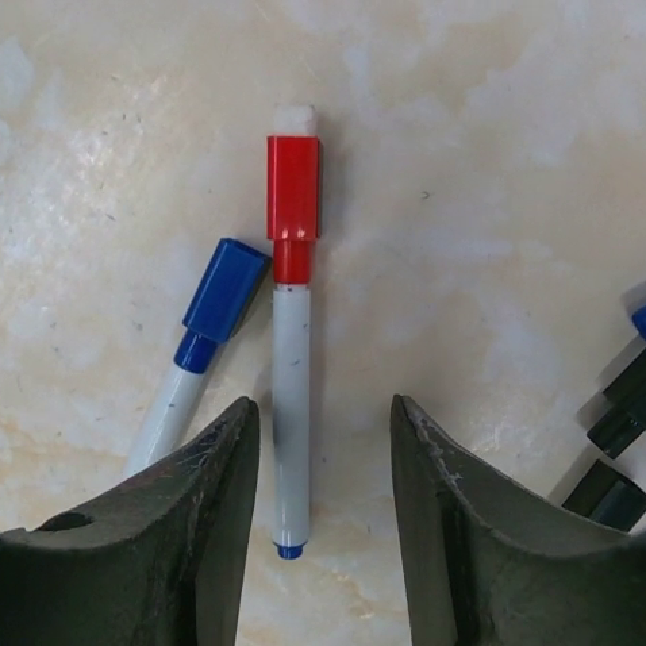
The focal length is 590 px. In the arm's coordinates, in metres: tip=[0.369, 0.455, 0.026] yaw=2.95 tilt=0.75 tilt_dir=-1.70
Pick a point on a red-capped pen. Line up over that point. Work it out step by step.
Red-capped pen: at (292, 392)
Going straight down, the gripper lands at: (325, 404)
Error right in the image ≈ -0.008 m
Error up in the image ≈ 0.005 m
Image right, in the arm's axes = (cos(yaw), sin(yaw)) = (cos(2.95), sin(2.95)) = (-0.982, 0.190)
Image up, in the arm's axes = (-sin(yaw), cos(yaw)) = (-0.190, -0.982)
Move = error right × image right + error up × image up = -0.008 × (-0.982, 0.190) + 0.005 × (-0.190, -0.982) = (0.007, -0.006) m
New position = tip + move = (0.369, 0.455) + (0.007, -0.006) = (0.376, 0.449) m
Distance to move = √(0.007² + (-0.006)²) = 0.009 m
Already lined up (within 0.02 m)? 0.009 < 0.02, so yes
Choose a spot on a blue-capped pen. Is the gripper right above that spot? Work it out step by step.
Blue-capped pen: at (179, 392)
Going straight down, the gripper lands at: (325, 404)
Error right in the image ≈ -0.036 m
Error up in the image ≈ 0.004 m
Image right, in the arm's axes = (cos(yaw), sin(yaw)) = (cos(2.95), sin(2.95)) = (-0.982, 0.190)
Image up, in the arm's axes = (-sin(yaw), cos(yaw)) = (-0.190, -0.982)
Move = error right × image right + error up × image up = -0.036 × (-0.982, 0.190) + 0.004 × (-0.190, -0.982) = (0.035, -0.011) m
New position = tip + move = (0.369, 0.455) + (0.035, -0.011) = (0.404, 0.444) m
Distance to move = √(0.035² + (-0.011)²) = 0.037 m
Lined up (within 0.02 m)? 0.037 ≥ 0.02, so no
